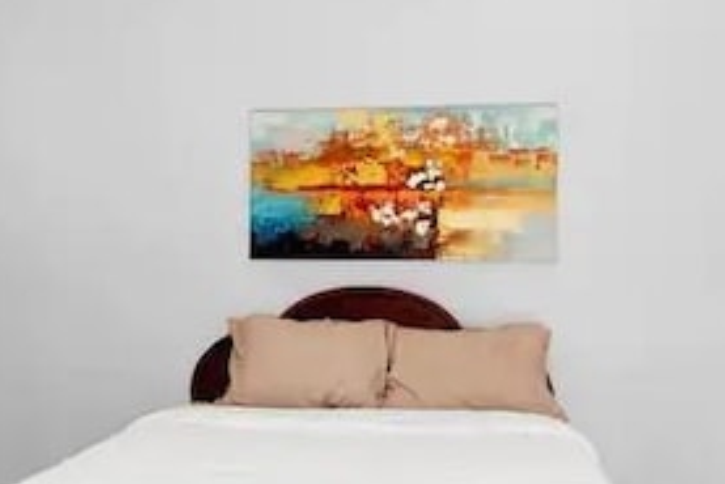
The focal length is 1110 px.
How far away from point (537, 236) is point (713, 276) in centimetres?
65

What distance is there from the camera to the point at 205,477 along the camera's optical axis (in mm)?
2643

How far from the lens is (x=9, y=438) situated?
446 cm

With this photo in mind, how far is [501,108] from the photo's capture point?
4.36 m

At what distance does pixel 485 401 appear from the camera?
385 cm

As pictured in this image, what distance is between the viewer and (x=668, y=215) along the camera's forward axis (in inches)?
170

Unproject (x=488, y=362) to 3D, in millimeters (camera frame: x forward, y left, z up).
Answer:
(3915, -431, -421)

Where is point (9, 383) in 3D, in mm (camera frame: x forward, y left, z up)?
(4476, 1473, -589)

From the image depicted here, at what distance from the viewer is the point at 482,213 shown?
4335 mm

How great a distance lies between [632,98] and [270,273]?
5.00 feet

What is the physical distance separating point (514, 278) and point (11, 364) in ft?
6.80

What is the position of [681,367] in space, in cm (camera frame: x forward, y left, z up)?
(430, -119, -47)

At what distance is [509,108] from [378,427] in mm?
1521

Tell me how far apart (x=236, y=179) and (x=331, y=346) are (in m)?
0.89

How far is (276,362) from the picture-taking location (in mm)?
3929

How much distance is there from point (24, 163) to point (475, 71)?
1.87 m

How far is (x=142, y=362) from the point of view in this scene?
14.6ft

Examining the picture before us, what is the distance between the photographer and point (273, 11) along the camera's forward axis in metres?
4.46
